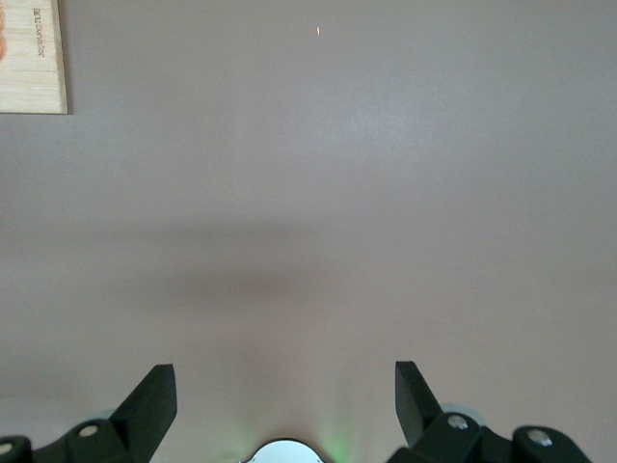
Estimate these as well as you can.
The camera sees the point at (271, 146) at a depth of 62.5 cm.
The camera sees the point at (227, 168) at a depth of 63.2 cm.
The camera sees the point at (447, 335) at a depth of 68.2 cm.
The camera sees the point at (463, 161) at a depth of 62.5 cm.
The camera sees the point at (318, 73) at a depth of 60.2 cm.
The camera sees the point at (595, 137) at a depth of 61.5 cm.
